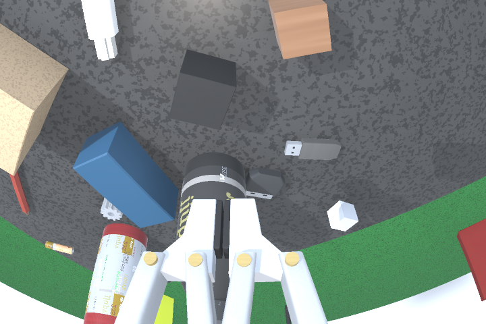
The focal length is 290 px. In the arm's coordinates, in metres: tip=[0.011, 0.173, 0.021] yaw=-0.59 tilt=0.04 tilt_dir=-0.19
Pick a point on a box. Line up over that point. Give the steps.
Box: pixel (1, 88)
Going straight down, the gripper lands at: (225, 98)
Error right in the image ≈ -0.129 m
Error up in the image ≈ 0.036 m
Image right, in the arm's axes = (cos(yaw), sin(yaw)) = (cos(-0.59), sin(-0.59)) = (0.831, -0.556)
Image up, in the arm's axes = (-sin(yaw), cos(yaw)) = (0.556, 0.831)
Move = error right × image right + error up × image up = -0.129 × (0.831, -0.556) + 0.036 × (0.556, 0.831) = (-0.087, 0.102) m
Target = tip + move = (0.011, 0.173) + (-0.087, 0.102) = (-0.076, 0.275) m
Length of the move = √((-0.087)² + 0.102²) = 0.134 m
Lined up to begin with (within 0.02 m)? 0.134 ≥ 0.02, so no
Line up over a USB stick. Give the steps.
USB stick: pixel (313, 148)
Going straight down, the gripper lands at: (225, 98)
Error right in the image ≈ 0.065 m
Error up in the image ≈ -0.066 m
Image right, in the arm's axes = (cos(yaw), sin(yaw)) = (cos(-0.59), sin(-0.59)) = (0.831, -0.556)
Image up, in the arm's axes = (-sin(yaw), cos(yaw)) = (0.556, 0.831)
Move = error right × image right + error up × image up = 0.065 × (0.831, -0.556) + (-0.066) × (0.556, 0.831) = (0.017, -0.091) m
Target = tip + move = (0.011, 0.173) + (0.017, -0.091) = (0.028, 0.082) m
Length of the move = √(0.017² + (-0.091)²) = 0.093 m
Lined up to begin with (within 0.02 m)? 0.093 ≥ 0.02, so no
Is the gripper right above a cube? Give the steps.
Cube: pixel (204, 90)
Going straight down, the gripper lands at: (225, 98)
Error right in the image ≈ -0.012 m
Error up in the image ≈ 0.007 m
Image right, in the arm's axes = (cos(yaw), sin(yaw)) = (cos(-0.59), sin(-0.59)) = (0.831, -0.556)
Image up, in the arm's axes = (-sin(yaw), cos(yaw)) = (0.556, 0.831)
Move = error right × image right + error up × image up = -0.012 × (0.831, -0.556) + 0.007 × (0.556, 0.831) = (-0.006, 0.012) m
Target = tip + move = (0.011, 0.173) + (-0.006, 0.012) = (0.005, 0.185) m
Length of the move = √((-0.006)² + 0.012²) = 0.013 m
Lined up (within 0.02 m)? 0.013 < 0.02, so yes
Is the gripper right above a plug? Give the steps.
Plug: pixel (101, 26)
Going straight down, the gripper lands at: (225, 98)
Error right in the image ≈ -0.070 m
Error up in the image ≈ 0.046 m
Image right, in the arm's axes = (cos(yaw), sin(yaw)) = (cos(-0.59), sin(-0.59)) = (0.831, -0.556)
Image up, in the arm's axes = (-sin(yaw), cos(yaw)) = (0.556, 0.831)
Move = error right × image right + error up × image up = -0.070 × (0.831, -0.556) + 0.046 × (0.556, 0.831) = (-0.033, 0.077) m
Target = tip + move = (0.011, 0.173) + (-0.033, 0.077) = (-0.022, 0.250) m
Length of the move = √((-0.033)² + 0.077²) = 0.084 m
Lined up (within 0.02 m)? 0.084 ≥ 0.02, so no
